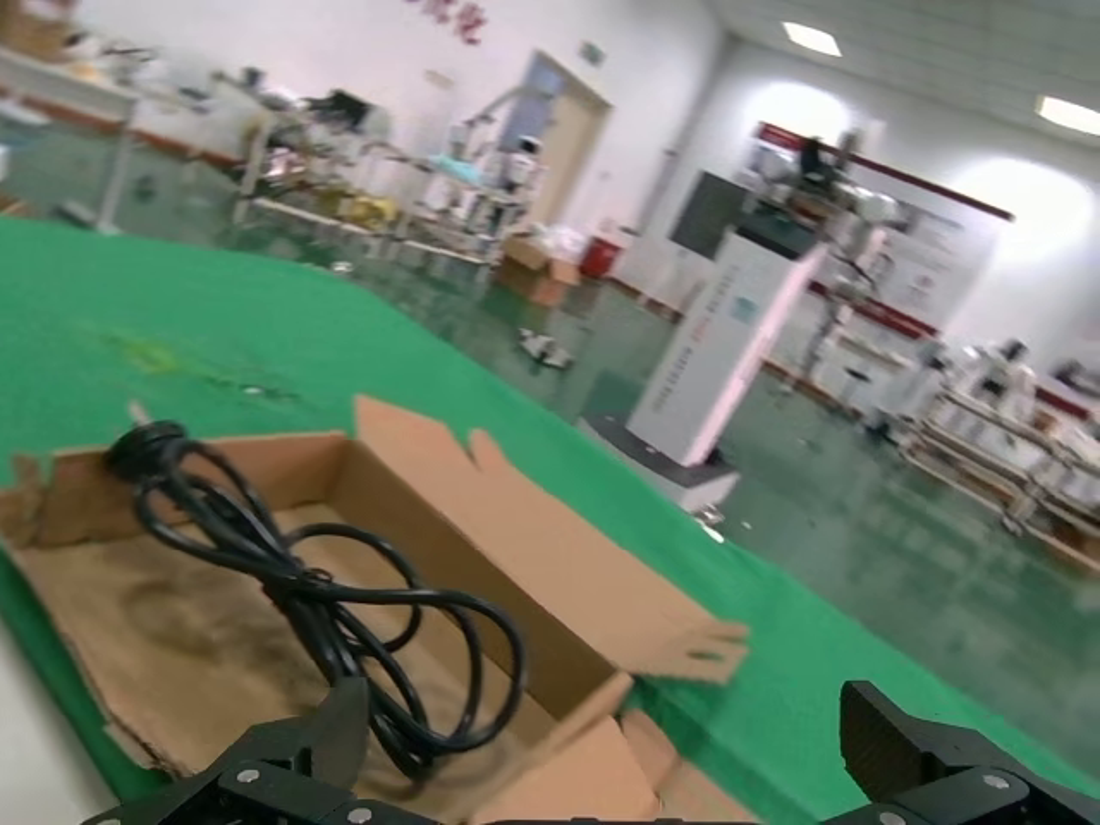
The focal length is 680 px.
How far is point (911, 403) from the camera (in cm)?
594.2
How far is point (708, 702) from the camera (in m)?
0.448
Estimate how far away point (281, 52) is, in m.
4.673
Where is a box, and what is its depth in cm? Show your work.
Location: (537, 275)
Edges: (504, 257), (568, 291)
Size in pixels = √((568 − 504)² + (291 − 257)²) = 72 px
Physical size ≈ 60.4 cm
Depth = focal length × physical size ÷ size in pixels = 680 × 60.4 ÷ 72 = 570.4 cm
